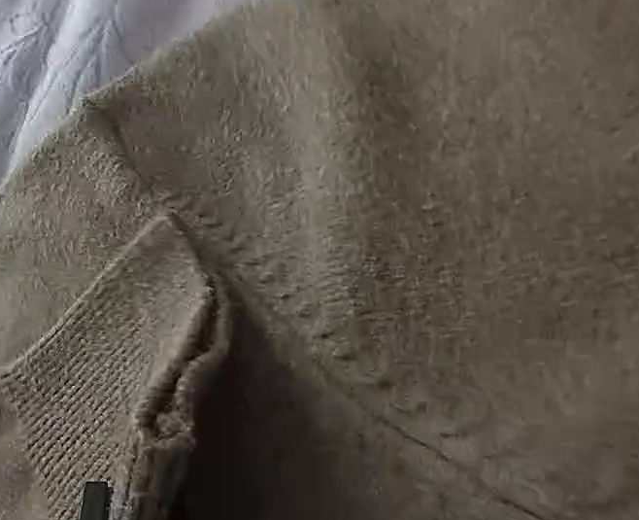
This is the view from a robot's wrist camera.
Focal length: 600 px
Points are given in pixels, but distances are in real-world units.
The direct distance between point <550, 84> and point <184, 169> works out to 92 mm.
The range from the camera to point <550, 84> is 102 mm.
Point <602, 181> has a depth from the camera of 92 mm.
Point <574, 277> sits 89 mm from the camera.
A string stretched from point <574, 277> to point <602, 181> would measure 17 mm.
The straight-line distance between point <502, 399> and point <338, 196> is 51 mm.
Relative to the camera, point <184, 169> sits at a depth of 149 mm.
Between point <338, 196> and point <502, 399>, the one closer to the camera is point <502, 399>.
